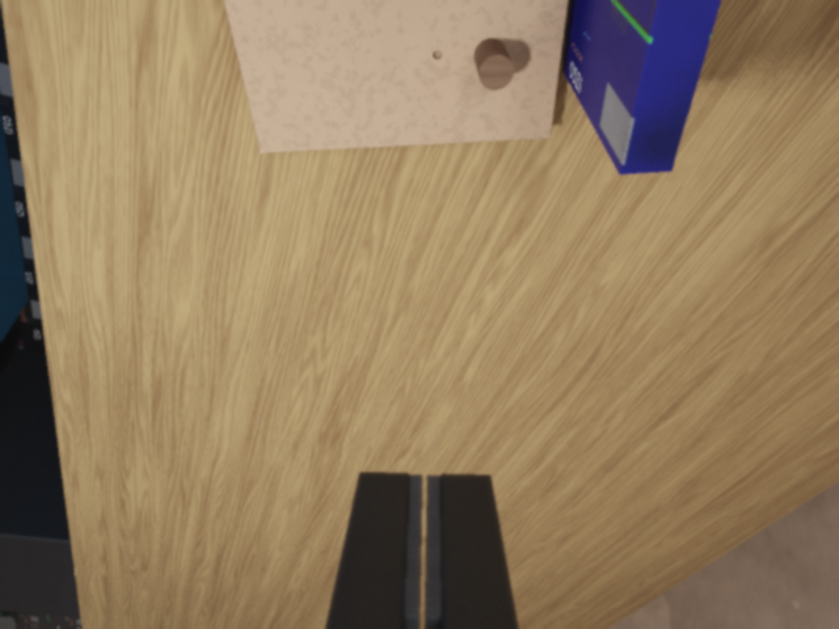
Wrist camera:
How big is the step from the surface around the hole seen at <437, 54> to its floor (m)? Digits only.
0.003

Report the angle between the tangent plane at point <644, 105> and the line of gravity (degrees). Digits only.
89

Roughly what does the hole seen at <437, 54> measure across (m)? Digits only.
0.005

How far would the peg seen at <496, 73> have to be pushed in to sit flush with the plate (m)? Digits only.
0.022

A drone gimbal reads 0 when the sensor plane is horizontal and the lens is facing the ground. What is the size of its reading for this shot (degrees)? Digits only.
44

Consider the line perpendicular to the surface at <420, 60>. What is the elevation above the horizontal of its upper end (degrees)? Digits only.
90

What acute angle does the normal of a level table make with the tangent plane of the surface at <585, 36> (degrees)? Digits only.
0

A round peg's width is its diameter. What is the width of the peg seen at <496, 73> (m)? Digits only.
0.016

